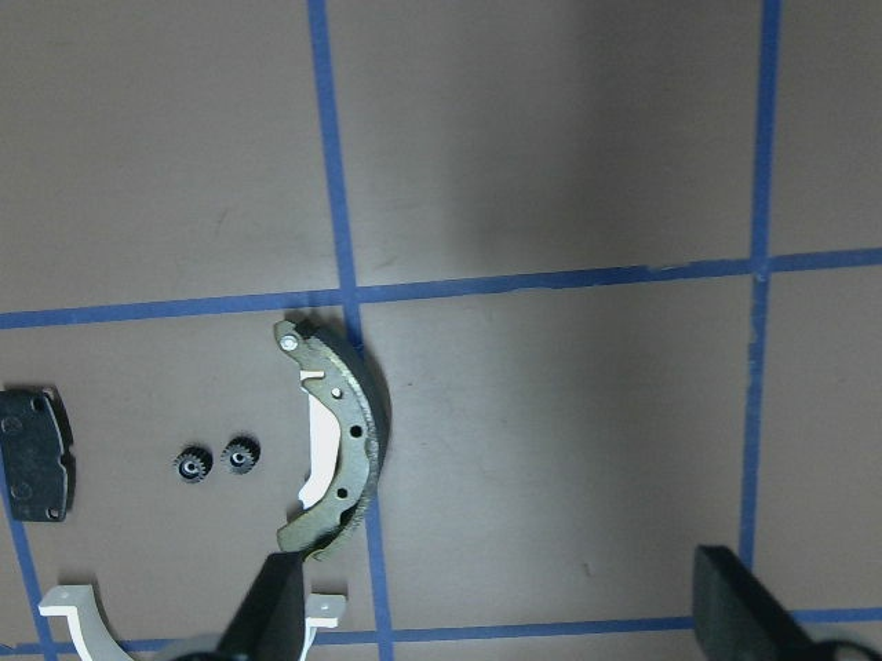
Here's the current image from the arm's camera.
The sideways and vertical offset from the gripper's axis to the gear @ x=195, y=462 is 17.3cm left and 5.2cm down.
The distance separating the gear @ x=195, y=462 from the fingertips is 30.0cm.
